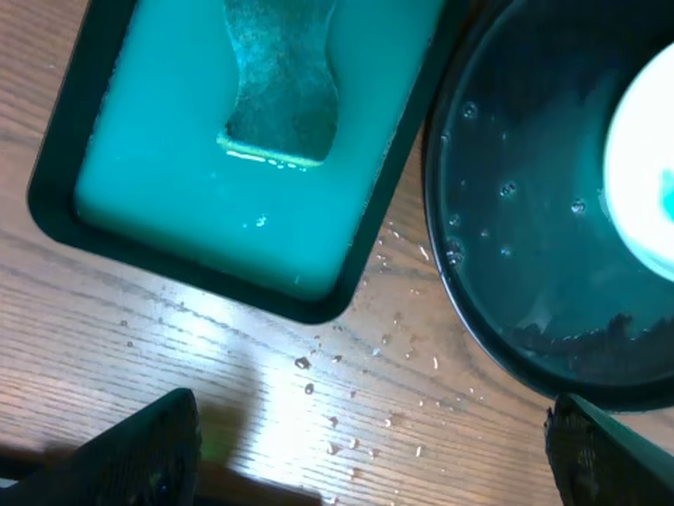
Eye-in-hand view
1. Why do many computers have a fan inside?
The fan moves air through the computer to carry heat away from its parts.
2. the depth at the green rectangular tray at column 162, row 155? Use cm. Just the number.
29.2
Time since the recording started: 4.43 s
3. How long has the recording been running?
4.43 seconds
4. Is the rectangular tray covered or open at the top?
Open at the top
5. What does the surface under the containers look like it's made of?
Wood
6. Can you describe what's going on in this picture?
A dark-rimmed rectangular tray holding teal liquid and a dark, curved-sided object sits on a wooden surface beside a round dark container with a white round item in it. Drops of liquid are scattered on the wood between them. Dark gripper fingers show at the bottom corners.
